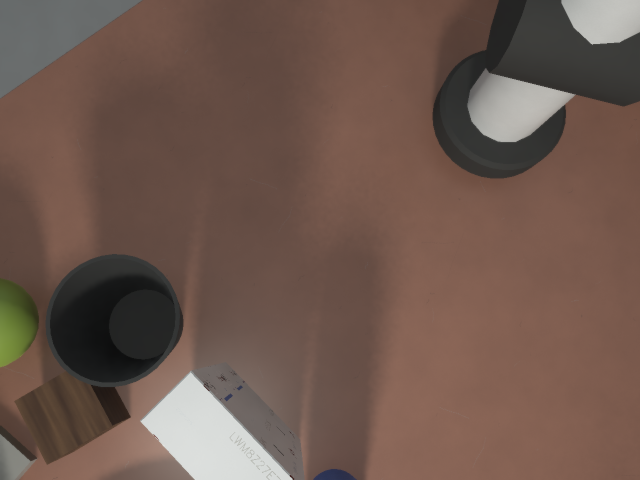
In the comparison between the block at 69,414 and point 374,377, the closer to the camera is the block at 69,414.
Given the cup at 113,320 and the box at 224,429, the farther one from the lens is the cup.
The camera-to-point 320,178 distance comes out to 21.0 in.
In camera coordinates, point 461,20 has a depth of 22.4 in.
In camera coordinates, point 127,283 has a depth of 18.9 in.
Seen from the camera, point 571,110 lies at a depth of 22.0 in.
